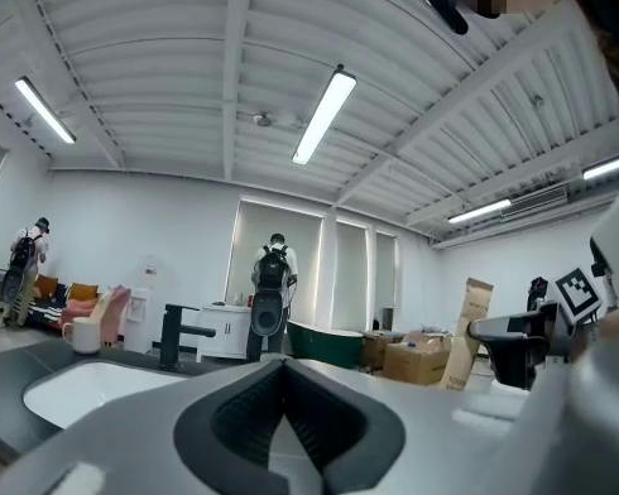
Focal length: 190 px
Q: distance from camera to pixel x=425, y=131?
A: Maybe 181.1 cm.
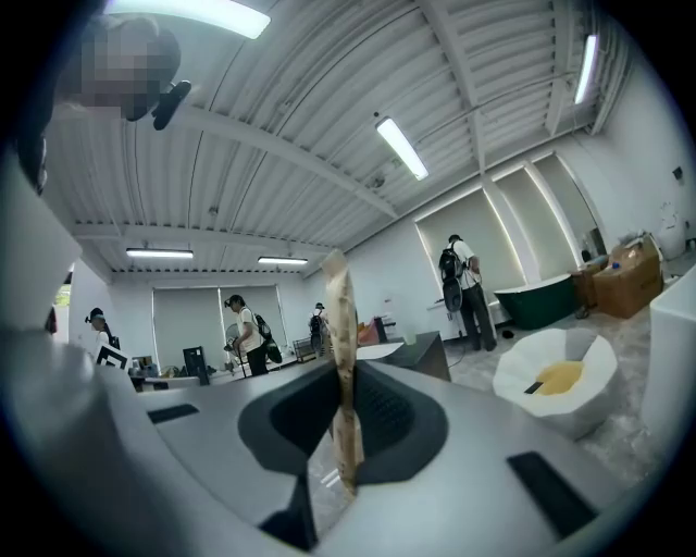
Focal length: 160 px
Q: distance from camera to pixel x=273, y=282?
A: Maybe 482.4 cm.
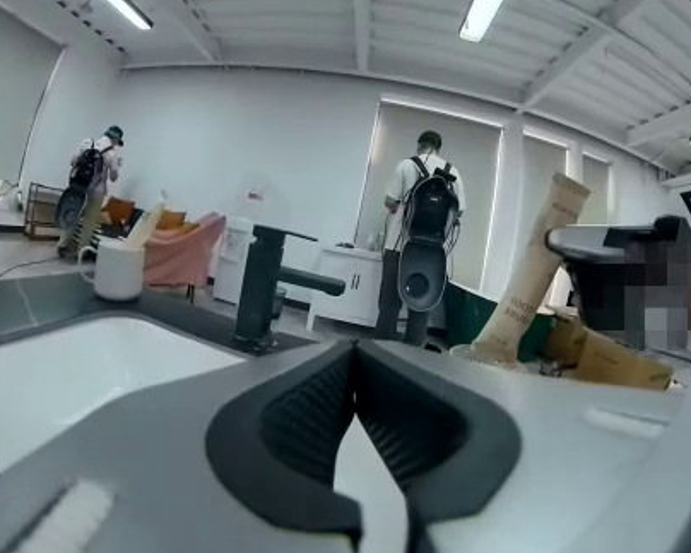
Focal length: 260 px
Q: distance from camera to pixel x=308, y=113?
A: Maybe 259.5 cm.
